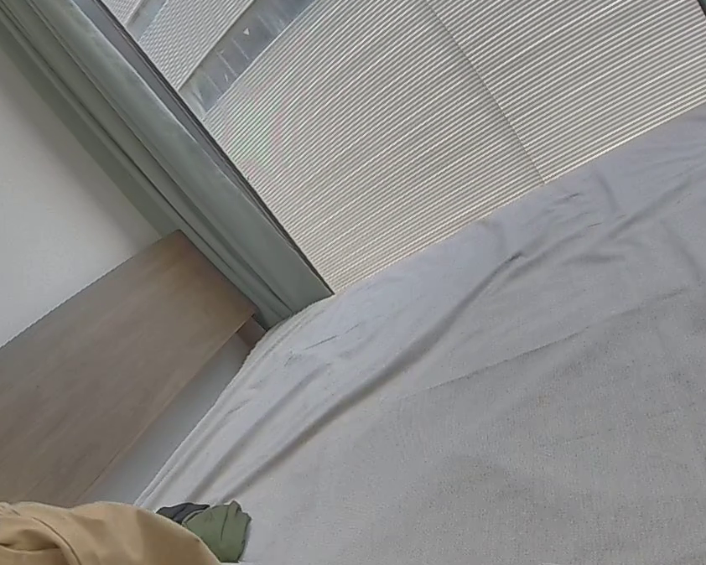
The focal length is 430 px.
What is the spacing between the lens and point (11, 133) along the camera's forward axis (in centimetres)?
115.9

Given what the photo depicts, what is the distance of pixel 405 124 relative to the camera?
117.0cm

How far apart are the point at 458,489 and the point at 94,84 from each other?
1.470 m

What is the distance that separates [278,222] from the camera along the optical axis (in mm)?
1417

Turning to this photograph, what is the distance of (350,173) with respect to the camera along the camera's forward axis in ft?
4.184

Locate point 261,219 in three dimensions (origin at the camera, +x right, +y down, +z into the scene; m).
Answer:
(-0.279, -0.197, 1.327)

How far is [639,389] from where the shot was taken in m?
0.318

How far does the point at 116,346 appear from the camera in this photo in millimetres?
1043

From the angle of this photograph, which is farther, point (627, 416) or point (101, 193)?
point (101, 193)

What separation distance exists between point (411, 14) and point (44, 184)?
45.83 inches

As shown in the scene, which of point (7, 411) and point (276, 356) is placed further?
point (276, 356)

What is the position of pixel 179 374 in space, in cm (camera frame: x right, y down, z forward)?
(-48.4, 24.6, 113.4)

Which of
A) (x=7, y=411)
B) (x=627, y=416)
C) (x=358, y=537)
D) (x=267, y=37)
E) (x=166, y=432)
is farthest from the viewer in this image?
(x=267, y=37)

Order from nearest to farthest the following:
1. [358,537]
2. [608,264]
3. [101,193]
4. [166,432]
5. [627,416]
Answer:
[627,416]
[358,537]
[608,264]
[166,432]
[101,193]

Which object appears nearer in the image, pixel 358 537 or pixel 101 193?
pixel 358 537

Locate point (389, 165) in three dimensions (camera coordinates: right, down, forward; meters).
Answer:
(0.103, -0.330, 1.229)

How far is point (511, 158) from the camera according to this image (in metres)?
1.109

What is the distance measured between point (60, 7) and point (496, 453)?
1.662 m

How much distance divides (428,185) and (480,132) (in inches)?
7.92

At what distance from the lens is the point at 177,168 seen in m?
1.258

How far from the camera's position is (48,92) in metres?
1.293

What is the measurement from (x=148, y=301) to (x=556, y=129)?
3.912ft

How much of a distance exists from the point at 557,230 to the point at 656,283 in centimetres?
29.5
